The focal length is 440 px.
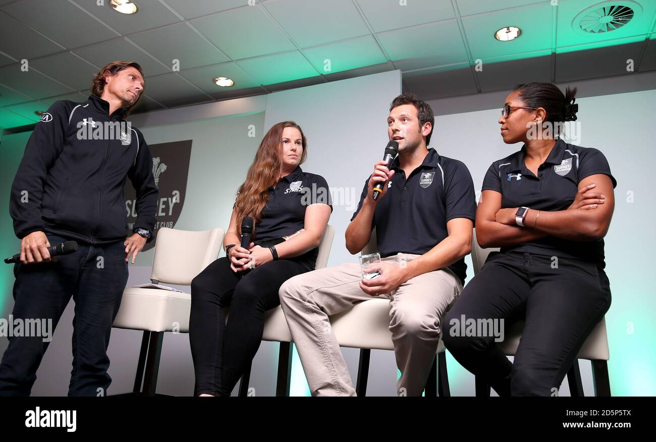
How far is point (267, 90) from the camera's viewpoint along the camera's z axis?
4723 mm

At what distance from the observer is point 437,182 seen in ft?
6.39

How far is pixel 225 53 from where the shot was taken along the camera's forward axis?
4070mm

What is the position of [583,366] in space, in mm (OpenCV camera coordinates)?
(1735, 987, 3012)

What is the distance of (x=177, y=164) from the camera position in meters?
5.01

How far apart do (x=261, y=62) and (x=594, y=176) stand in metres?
3.31

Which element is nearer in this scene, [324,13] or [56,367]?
[324,13]

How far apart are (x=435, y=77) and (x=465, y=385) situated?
9.02 feet

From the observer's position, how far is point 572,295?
1.42 meters

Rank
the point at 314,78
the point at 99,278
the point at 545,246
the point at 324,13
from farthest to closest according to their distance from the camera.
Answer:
1. the point at 314,78
2. the point at 324,13
3. the point at 99,278
4. the point at 545,246

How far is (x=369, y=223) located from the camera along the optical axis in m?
1.94

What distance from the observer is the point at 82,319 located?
1866mm

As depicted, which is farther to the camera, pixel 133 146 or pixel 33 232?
pixel 133 146

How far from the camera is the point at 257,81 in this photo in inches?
179

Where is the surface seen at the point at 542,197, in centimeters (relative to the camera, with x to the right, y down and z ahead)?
(83, -9, 171)

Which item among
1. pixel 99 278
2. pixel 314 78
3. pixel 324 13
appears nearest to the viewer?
pixel 99 278

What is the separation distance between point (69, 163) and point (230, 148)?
290 cm

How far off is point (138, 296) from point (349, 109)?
8.98 ft

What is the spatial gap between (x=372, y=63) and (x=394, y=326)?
3.13 meters

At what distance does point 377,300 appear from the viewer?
1.79 meters

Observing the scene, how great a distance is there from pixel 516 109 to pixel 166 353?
3508 millimetres

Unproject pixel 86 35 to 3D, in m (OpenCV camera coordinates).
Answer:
(-2.13, -1.63, 3.91)
